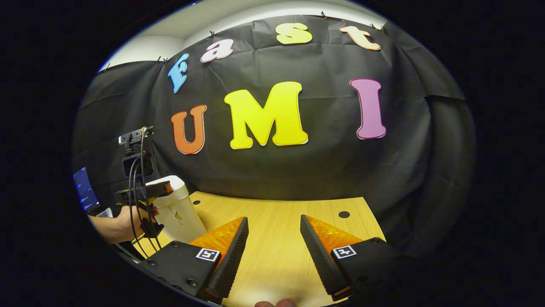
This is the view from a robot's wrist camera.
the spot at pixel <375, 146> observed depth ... 19 inches
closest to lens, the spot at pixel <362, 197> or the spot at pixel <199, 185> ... the spot at pixel <362, 197>
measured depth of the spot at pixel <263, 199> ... 29 inches
